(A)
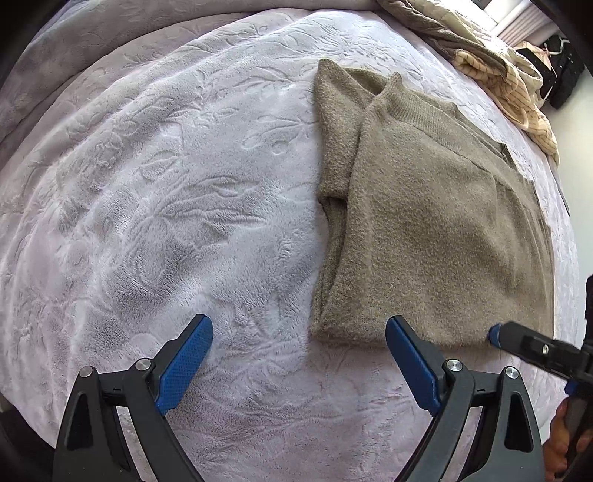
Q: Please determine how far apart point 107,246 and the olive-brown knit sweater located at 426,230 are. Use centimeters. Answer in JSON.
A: {"estimate_cm": 21.9}
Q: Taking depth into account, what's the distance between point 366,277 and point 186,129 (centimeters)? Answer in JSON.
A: {"estimate_cm": 15.9}
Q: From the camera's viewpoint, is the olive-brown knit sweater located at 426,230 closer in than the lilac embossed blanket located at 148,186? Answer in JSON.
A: {"estimate": false}
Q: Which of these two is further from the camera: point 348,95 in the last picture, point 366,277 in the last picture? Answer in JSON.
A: {"estimate": "point 348,95 in the last picture"}
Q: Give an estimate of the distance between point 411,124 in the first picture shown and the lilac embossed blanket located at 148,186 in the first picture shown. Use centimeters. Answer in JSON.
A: {"estimate_cm": 22.7}
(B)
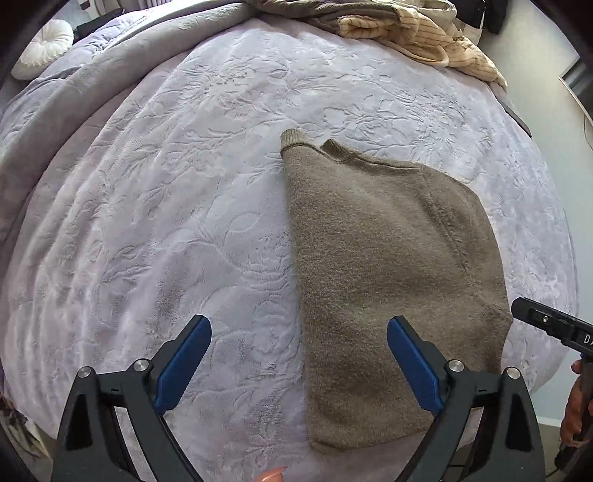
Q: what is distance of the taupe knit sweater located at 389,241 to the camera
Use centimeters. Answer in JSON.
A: {"estimate_cm": 17.1}
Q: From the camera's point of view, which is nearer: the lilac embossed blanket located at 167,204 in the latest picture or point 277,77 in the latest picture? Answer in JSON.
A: {"estimate": "lilac embossed blanket located at 167,204 in the latest picture"}
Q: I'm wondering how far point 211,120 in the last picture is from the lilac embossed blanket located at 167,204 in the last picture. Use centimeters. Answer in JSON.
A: {"estimate_cm": 12.0}
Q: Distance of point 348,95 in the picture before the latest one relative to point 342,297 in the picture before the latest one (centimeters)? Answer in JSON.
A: {"estimate_cm": 17.5}
